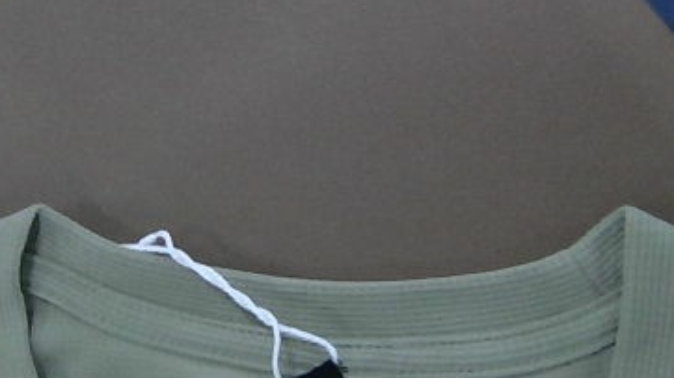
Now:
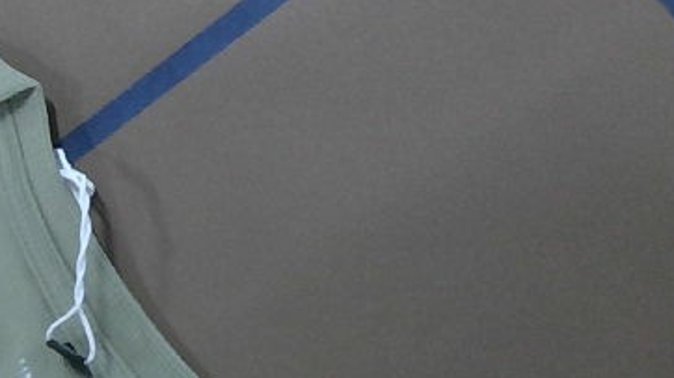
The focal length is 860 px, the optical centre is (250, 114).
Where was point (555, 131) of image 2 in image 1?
[429, 13]
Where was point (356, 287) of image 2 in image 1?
[217, 183]
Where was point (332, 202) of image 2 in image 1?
[193, 92]
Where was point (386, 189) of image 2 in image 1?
[250, 77]
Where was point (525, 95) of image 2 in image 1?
out of view
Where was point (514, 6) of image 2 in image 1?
out of view
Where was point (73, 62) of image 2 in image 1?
out of view
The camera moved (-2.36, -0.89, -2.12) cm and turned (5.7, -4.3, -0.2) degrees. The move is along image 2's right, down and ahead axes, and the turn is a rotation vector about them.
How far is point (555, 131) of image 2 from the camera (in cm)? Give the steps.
In image 1: (429, 13)
Lens distortion: small
With the camera's turn undone = (429, 13) rotated by (-5.7, 4.3, 0.2) degrees = (496, 99)
Disparity in x = 496 - 555 = -59 px
Pixels from centre = 496 - 250 = 246 px
Depth = (focal length * move right - pixels from centre * move ahead) / disparity = (860 * (-2.36) - 246 * (-2.12)) / (-59) = (-2029.6 - (-521.52)) / (-59) = -1508.08 / (-59) = 25.6 cm
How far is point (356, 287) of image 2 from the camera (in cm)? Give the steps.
In image 1: (217, 183)
Lens distortion: small
With the camera's turn undone = (217, 183) rotated by (-5.7, 4.3, 0.2) degrees = (281, 270)
Disparity in x = 281 - 356 = -75 px
Pixels from centre = 281 - 250 = 31 px
Depth = (focal length * move right - pixels from centre * move ahead) / disparity = (860 * (-2.36) - 31 * (-2.12)) / (-75) = (-2029.6 - (-65.72)) / (-75) = -1963.88 / (-75) = 26.2 cm
